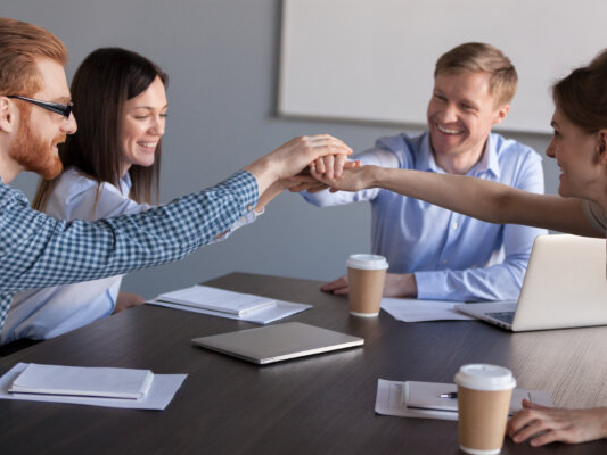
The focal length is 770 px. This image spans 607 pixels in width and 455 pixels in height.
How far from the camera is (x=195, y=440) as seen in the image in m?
1.07

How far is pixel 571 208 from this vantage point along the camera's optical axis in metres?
1.77

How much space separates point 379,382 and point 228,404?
0.90ft

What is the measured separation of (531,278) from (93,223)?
926 mm

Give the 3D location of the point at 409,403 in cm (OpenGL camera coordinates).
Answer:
(17, -28, -121)

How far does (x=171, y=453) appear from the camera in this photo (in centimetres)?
102

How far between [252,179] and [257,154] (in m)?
2.26

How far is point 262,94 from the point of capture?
12.4 ft

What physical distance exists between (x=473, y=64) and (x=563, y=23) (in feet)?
3.55

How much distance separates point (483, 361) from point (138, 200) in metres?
1.32

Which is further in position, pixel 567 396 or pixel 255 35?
pixel 255 35

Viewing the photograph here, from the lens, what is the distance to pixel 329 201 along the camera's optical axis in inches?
95.1

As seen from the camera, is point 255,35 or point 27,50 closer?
point 27,50

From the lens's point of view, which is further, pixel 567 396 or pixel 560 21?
pixel 560 21

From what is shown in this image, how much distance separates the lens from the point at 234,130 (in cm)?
386

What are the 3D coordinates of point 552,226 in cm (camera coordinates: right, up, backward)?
(59, 0, -182)

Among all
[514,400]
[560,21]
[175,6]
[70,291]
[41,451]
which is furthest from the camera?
[175,6]

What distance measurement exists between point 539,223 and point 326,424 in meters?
0.92

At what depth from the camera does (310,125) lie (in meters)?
3.70

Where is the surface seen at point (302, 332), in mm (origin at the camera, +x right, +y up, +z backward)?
(-2, -216, -1580)

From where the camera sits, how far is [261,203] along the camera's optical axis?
2.09 meters

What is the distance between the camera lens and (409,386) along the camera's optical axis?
1272 millimetres

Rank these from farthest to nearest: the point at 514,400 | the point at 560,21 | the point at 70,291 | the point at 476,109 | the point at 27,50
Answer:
the point at 560,21
the point at 476,109
the point at 70,291
the point at 27,50
the point at 514,400
